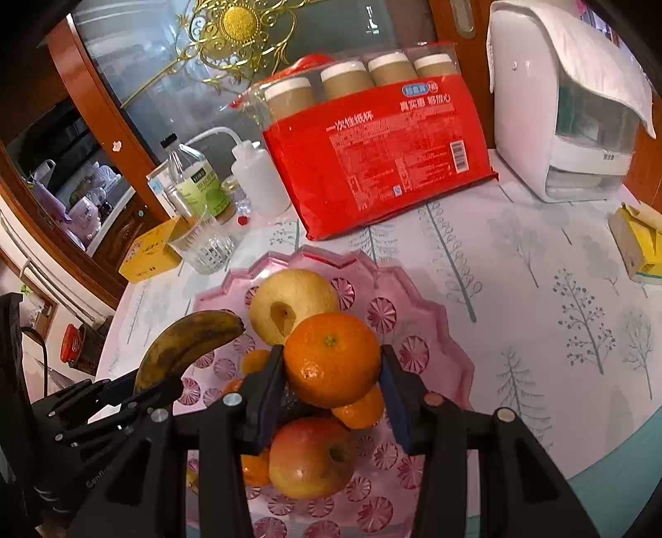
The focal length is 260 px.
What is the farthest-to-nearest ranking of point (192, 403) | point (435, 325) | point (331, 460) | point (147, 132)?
point (147, 132) > point (192, 403) > point (435, 325) > point (331, 460)

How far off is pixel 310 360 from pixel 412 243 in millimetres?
227

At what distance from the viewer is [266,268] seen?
24.0 cm

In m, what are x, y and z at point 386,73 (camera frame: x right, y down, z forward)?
(0.064, -0.246, 0.214)

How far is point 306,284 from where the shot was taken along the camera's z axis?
182 mm

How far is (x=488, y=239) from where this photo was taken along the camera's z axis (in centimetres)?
25.8

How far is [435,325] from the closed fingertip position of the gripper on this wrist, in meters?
0.076

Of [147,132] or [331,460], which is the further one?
[147,132]

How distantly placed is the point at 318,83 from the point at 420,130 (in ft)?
0.424

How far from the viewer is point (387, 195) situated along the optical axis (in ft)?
0.911

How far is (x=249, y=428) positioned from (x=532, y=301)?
0.889 feet

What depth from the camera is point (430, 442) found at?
6.1 cm

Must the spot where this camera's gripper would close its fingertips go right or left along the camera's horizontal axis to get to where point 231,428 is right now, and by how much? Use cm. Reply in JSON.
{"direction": "left", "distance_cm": 3.2}

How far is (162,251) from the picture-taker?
14.87 inches

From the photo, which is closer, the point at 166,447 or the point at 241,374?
the point at 166,447

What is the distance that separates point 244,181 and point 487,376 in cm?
39.5

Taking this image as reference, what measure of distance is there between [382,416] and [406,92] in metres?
0.327

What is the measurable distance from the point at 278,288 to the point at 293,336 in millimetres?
77

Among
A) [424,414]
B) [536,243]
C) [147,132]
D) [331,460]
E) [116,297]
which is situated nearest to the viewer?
[424,414]

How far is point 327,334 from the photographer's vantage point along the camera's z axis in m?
0.110

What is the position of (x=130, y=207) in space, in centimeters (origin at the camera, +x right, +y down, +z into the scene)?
(-115.7, -44.8, 106.4)

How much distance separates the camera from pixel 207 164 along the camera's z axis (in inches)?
14.30

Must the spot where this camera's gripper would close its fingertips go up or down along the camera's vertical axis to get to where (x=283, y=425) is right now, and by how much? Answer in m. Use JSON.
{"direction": "down", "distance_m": 0.071}

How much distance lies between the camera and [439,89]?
215mm

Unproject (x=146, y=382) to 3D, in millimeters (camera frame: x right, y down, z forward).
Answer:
(-137, 72, 140)

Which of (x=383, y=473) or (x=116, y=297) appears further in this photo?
(x=116, y=297)

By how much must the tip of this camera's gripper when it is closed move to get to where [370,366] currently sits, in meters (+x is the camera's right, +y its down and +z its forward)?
(0.016, -0.001, -0.024)
